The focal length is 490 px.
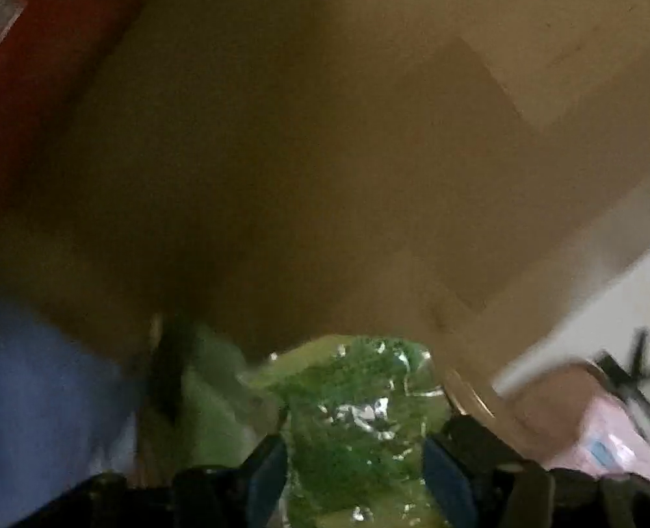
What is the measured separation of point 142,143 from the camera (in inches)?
10.94

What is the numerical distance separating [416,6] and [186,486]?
0.270 m

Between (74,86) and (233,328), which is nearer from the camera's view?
(74,86)

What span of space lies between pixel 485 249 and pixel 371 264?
8.5 cm

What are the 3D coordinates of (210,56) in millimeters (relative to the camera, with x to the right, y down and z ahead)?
(-68, -123, 259)

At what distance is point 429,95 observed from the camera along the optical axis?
282 mm

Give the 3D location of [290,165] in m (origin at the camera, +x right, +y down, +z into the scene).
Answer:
(-0.022, -0.062, 0.299)

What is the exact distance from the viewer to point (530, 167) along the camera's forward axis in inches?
12.17

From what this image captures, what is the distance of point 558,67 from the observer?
27.2 centimetres

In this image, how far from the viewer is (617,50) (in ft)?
0.868

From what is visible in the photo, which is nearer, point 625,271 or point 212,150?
point 212,150

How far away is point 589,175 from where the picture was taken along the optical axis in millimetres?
313

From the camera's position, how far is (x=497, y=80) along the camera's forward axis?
0.912ft

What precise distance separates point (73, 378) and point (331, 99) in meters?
0.228

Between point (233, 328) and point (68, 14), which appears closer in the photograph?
point (68, 14)

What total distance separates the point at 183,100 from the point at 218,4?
2.42 inches

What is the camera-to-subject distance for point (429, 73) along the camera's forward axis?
27.5cm
